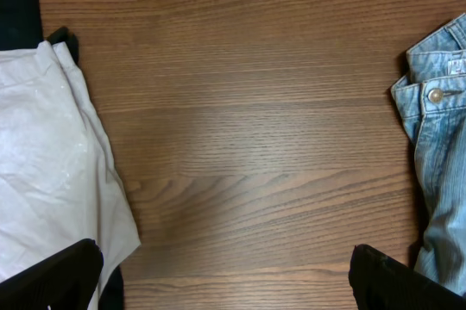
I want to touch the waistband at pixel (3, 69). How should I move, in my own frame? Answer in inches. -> Left by 10.1 in, then up by 0.8 in, then forward by 10.2 in
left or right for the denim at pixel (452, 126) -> Right
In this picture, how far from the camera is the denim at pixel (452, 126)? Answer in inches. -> Approximately 13.2 in
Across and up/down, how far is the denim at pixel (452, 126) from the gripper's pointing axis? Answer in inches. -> Right by 10.8 in, then down by 1.7 in
